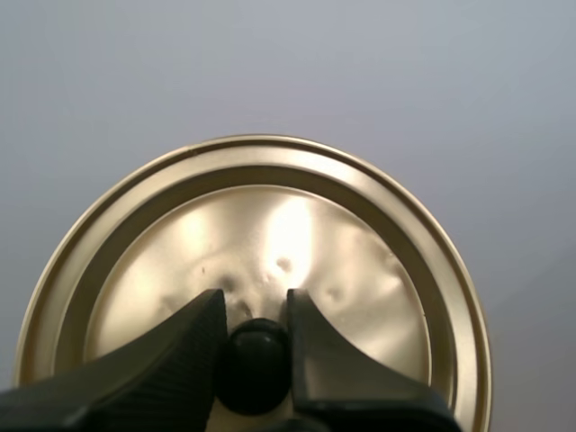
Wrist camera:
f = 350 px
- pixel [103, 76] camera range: 36.2 cm
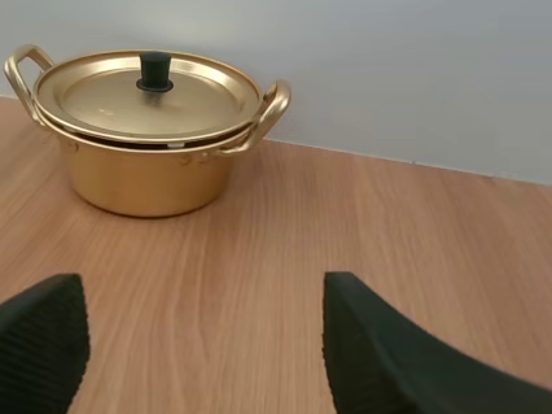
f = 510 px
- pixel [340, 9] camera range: 41.7 cm
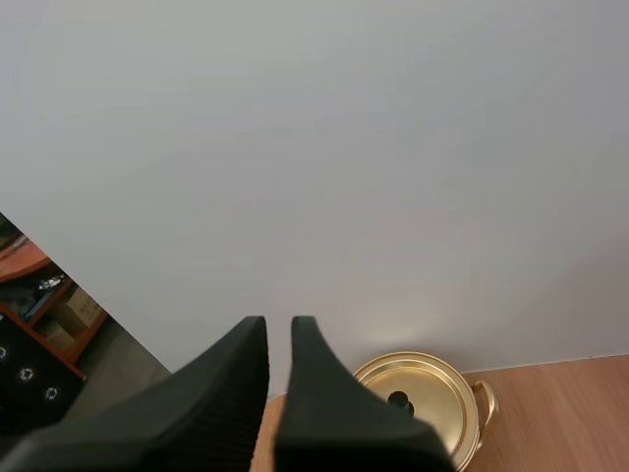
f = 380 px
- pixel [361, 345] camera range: 51.7 cm
